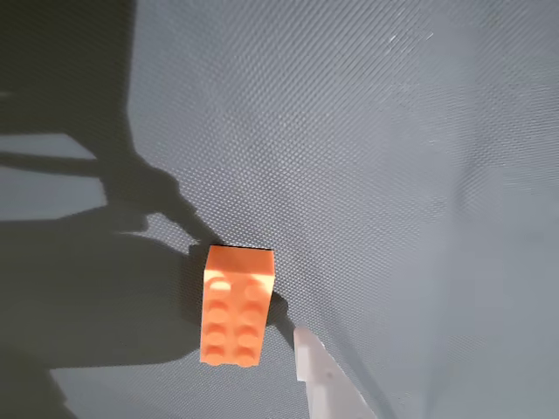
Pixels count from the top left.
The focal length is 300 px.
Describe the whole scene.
An orange toy building brick sits on a grey textured surface. Dark shadows fall across the left side, and a pale pointed object, likely a gripper finger, reaches in from the bottom edge.

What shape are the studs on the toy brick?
The studs are round.

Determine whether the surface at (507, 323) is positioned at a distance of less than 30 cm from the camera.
Yes.

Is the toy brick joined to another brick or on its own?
The toy brick is on its own, not joined to another brick.

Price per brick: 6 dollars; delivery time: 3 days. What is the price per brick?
The price per brick is 6 dollars.

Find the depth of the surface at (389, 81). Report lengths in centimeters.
About 8.0 cm.

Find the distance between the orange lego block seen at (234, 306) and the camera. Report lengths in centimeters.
About 9.2 cm.

